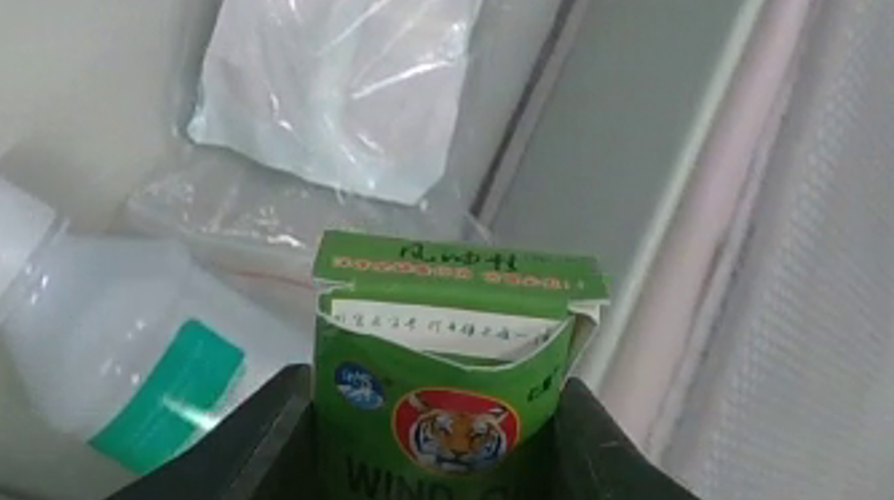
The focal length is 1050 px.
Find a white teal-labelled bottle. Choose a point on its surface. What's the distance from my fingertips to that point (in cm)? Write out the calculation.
Where the fingertips would meet: at (425, 407), depth ~ 14.9 cm
White teal-labelled bottle: at (137, 348), depth ~ 19.9 cm
Ahead = object depth - fingertip depth = 19.9 - 14.9 = 5.0 cm
Right of the fingertips ~ -5.7 cm
Down from the fingertips ~ -0.5 cm
Total distance = sqrt(ahead**2 + right**2 + down**2) = sqrt(5.0**2 + (-5.7)**2 + (-0.5)**2) = 7.6 cm
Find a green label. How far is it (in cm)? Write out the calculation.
Position in the image: (175, 410)
Edge pixels: (126, 466), (226, 341)
Size in the image = sqrt((226 - 126)**2 + (466 - 341)**2) = 160 px
True size ~ 3.2 cm
Distance = focal length * true size / size in the image = 1050 * 3.2 / 160 = 21.0 cm
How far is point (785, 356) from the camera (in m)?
0.24
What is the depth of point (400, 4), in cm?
25.1
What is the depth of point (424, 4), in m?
0.25
